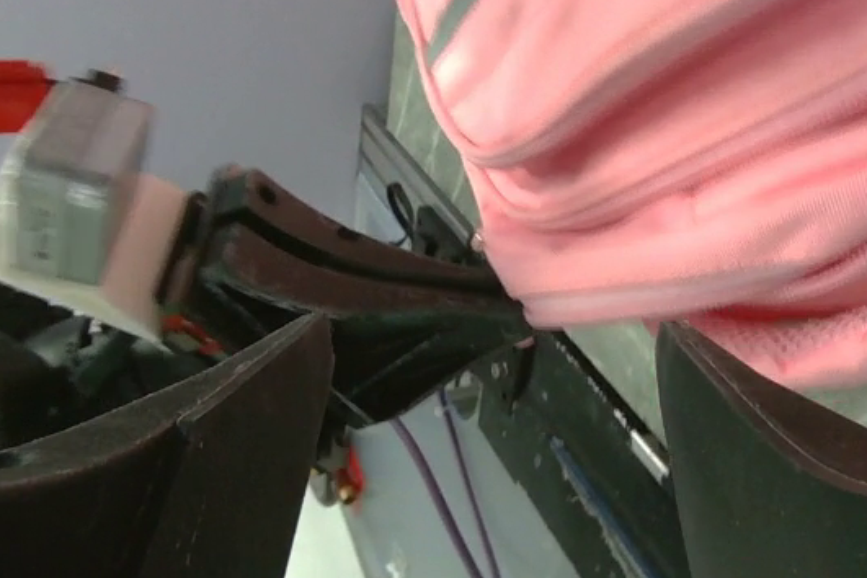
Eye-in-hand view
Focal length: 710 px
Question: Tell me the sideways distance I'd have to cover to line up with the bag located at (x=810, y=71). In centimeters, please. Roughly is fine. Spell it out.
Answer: right: seven centimetres

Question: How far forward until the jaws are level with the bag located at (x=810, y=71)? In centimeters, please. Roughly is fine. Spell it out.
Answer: five centimetres

